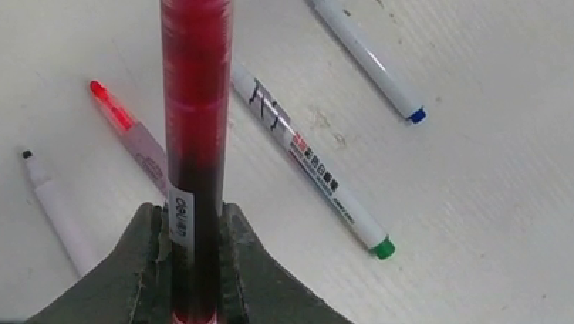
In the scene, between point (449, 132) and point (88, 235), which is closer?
point (88, 235)

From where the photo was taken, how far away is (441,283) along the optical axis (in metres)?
0.293

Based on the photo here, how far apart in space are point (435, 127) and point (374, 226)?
0.061 m

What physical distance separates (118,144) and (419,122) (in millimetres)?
141

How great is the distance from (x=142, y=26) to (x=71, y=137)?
58 mm

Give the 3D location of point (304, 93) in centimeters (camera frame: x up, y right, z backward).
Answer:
(3.1, 0.7, -28.3)

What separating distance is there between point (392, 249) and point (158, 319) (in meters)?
0.207

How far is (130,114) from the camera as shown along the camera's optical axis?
25.3 centimetres

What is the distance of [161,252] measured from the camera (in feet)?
0.345

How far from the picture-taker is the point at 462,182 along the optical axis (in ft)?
0.996

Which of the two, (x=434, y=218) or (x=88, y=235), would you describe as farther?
(x=434, y=218)

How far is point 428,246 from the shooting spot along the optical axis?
0.294 meters

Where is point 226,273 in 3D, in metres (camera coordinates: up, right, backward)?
(-0.018, -0.010, -0.098)

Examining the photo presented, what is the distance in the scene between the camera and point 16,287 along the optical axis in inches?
9.18

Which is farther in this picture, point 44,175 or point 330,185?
point 330,185

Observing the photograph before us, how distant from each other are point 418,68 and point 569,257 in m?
0.117

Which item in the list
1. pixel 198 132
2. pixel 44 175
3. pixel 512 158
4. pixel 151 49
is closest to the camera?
pixel 198 132

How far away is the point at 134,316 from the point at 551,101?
0.294 m

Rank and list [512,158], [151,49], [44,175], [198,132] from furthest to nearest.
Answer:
[512,158] > [151,49] > [44,175] > [198,132]

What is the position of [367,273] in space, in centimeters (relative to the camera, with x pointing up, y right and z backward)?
(-4.9, 3.4, -28.2)

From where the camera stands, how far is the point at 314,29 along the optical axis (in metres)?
0.289

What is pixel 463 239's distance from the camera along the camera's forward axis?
0.300 meters

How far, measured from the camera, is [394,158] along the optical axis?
294 mm
